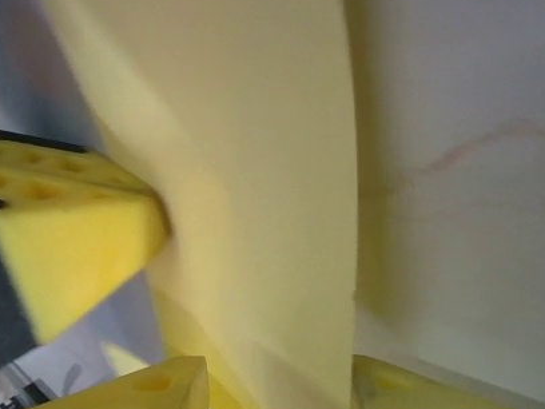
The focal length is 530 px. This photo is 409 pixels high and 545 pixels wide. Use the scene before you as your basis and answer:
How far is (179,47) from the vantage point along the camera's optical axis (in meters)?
0.104

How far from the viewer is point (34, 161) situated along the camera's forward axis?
14.6 cm

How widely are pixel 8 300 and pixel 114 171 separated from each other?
4.4cm

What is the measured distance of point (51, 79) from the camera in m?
0.161

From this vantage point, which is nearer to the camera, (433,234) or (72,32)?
(433,234)

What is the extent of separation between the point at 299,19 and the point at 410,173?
0.093 ft

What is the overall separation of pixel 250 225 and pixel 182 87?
3.2 cm

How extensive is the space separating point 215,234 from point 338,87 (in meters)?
0.055

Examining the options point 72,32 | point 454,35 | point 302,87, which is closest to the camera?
point 454,35

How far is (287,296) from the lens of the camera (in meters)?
0.109

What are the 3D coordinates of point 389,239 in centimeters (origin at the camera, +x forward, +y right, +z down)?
(8.5, 1.9, 0.6)

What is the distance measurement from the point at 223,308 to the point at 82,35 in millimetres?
79

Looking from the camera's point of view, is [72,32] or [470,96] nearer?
[470,96]

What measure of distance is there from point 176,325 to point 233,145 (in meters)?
0.080

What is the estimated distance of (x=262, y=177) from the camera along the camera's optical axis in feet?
0.331

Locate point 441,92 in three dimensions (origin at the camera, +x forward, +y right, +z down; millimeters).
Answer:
(68, 22, -14)

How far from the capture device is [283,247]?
104 millimetres

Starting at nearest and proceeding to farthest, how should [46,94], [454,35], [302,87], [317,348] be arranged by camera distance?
[454,35], [302,87], [317,348], [46,94]

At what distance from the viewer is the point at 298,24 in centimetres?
7.9

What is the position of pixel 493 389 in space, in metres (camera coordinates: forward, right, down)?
(0.082, 0.034, 0.029)

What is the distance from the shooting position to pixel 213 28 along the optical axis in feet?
0.310

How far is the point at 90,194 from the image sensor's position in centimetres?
12.8

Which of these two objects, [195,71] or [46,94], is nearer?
[195,71]
